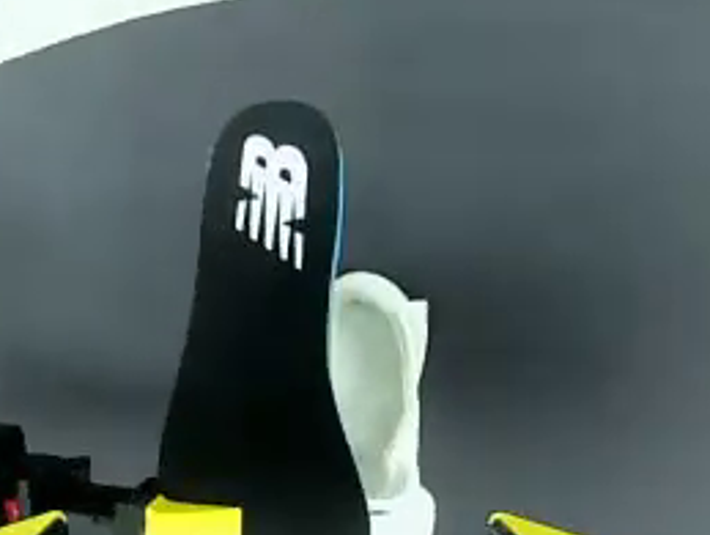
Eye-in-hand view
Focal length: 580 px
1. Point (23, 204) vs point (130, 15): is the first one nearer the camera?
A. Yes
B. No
A. Yes
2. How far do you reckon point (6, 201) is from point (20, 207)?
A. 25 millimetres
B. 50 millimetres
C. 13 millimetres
A. 25 millimetres
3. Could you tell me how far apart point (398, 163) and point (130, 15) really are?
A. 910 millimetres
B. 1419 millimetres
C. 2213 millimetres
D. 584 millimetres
B. 1419 millimetres
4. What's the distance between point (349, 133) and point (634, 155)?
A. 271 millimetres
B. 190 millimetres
A. 271 millimetres
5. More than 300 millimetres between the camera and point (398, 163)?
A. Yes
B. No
A. Yes
